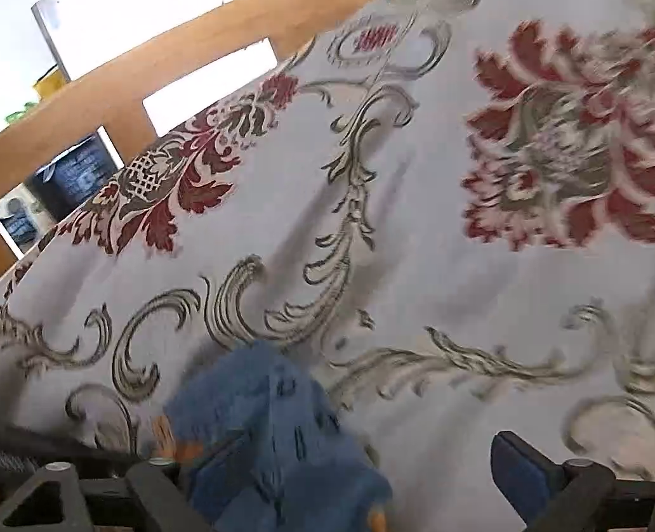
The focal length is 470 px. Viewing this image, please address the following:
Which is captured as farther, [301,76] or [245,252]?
[301,76]

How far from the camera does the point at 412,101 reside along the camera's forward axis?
0.971 feet

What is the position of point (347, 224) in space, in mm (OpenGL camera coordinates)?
(11, 24, -274)

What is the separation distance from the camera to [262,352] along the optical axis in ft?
0.801

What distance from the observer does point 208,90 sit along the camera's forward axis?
0.467 metres

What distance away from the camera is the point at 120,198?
319 mm

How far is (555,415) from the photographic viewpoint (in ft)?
0.665

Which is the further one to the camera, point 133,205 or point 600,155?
point 133,205

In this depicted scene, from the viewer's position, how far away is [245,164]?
31.4 centimetres

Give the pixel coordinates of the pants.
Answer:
(277, 434)

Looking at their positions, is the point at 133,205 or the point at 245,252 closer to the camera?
the point at 245,252

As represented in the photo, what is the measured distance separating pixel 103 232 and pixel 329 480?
229mm

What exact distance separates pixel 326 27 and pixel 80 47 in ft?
3.805

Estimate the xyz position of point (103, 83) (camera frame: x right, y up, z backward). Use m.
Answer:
(-0.223, 0.185, -0.410)

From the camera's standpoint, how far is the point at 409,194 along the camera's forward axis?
27.7cm

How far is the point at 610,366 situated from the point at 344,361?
0.143 m

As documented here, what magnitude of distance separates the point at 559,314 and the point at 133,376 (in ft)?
0.819

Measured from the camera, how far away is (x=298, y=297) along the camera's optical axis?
268 mm
